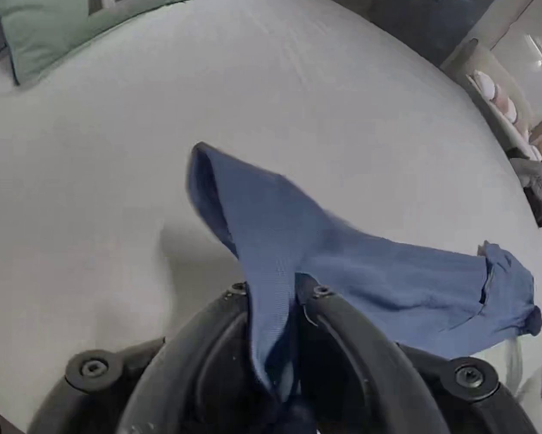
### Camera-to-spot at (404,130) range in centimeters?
41.5 cm

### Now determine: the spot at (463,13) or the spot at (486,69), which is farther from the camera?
the spot at (486,69)

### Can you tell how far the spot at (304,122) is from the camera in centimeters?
31.2 cm

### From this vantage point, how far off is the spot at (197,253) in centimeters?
19.7 cm

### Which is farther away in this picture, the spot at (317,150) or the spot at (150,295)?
the spot at (317,150)

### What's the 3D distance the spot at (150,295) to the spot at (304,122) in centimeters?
27.4 cm

